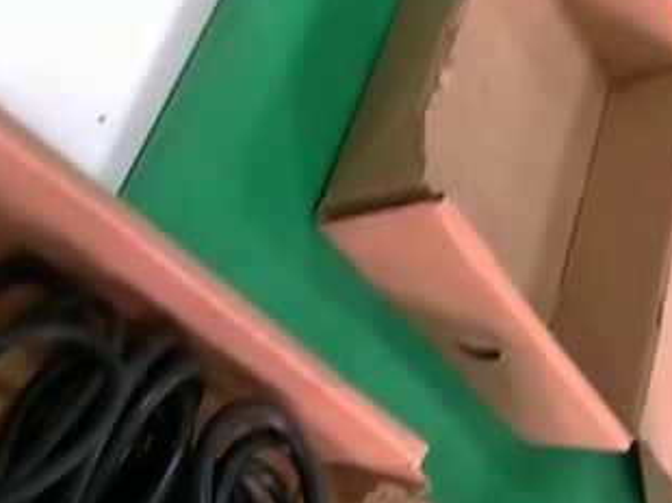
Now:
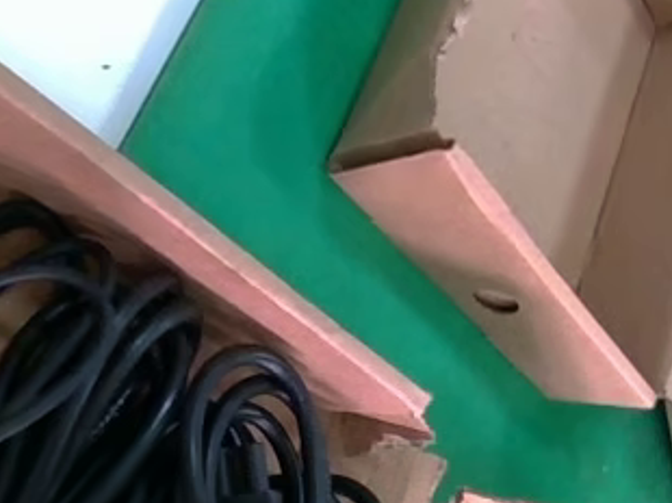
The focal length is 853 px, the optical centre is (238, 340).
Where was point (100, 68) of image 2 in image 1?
[97, 120]
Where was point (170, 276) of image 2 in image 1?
[175, 330]
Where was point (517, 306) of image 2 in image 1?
[498, 354]
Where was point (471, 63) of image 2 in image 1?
[446, 116]
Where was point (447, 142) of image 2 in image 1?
[436, 195]
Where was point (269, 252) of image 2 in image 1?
[262, 304]
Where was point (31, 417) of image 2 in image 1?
[44, 481]
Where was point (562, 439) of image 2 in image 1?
[538, 481]
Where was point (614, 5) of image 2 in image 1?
[573, 59]
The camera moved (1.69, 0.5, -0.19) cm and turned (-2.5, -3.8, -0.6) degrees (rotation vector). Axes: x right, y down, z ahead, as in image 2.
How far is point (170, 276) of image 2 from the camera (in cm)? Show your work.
Same point in image 1: (175, 330)
Lens distortion: small
Without the rotation = (175, 330) rotated by (2.5, 3.8, 0.6) degrees = (232, 292)
Shift in x = 232 - 170 = 62 px
Pixels from centre = 232 - 238 = -6 px
Depth = (focal length · move right - pixels from centre · move ahead) / shift = (853 · 1.69 - (-6) · (-0.19)) / 62 = (1441.57 - 1.14) / 62 = 1440.43 / 62 = 23.2 cm
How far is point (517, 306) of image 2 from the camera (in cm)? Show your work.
Same point in image 1: (498, 354)
Lens distortion: small
Without the rotation = (498, 354) rotated by (2.5, 3.8, 0.6) degrees = (561, 320)
Shift in x = 561 - 517 = 44 px
Pixels from centre = 561 - 238 = 323 px
Depth = (focal length · move right - pixels from centre · move ahead) / shift = (853 · 1.69 - 323 · (-0.19)) / 44 = (1441.57 - (-61.37)) / 44 = 1502.94 / 44 = 34.2 cm
